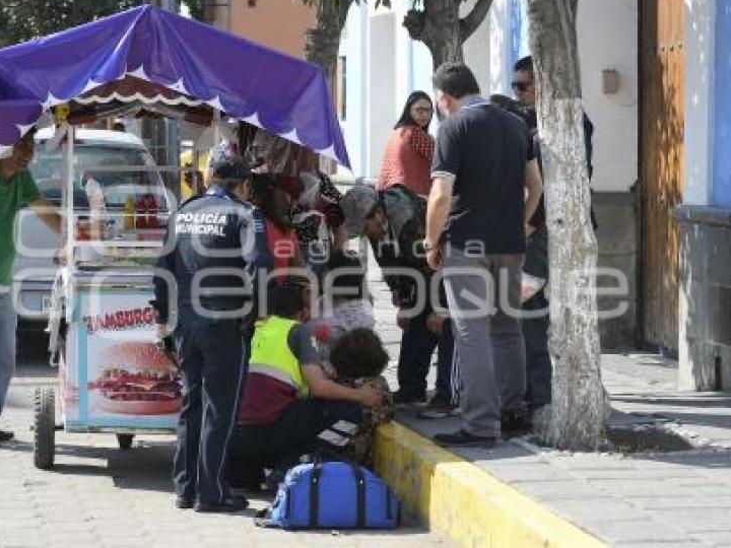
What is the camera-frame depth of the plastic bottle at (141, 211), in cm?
1160.2
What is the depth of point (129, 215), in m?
11.219
